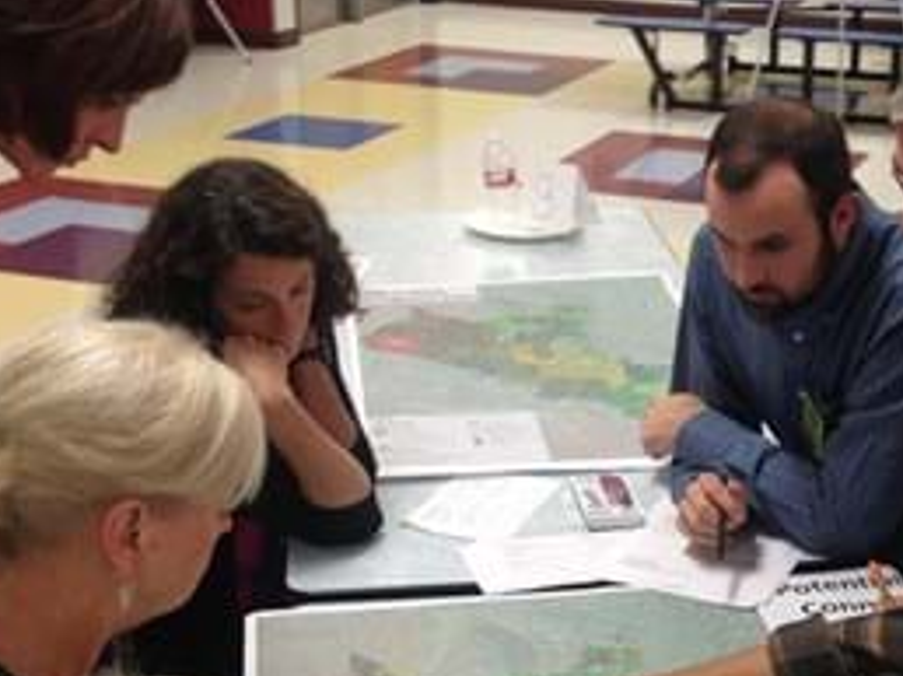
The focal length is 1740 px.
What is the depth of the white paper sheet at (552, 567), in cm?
212.7
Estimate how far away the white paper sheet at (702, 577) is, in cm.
212.3
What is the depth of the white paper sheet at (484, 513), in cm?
229.7
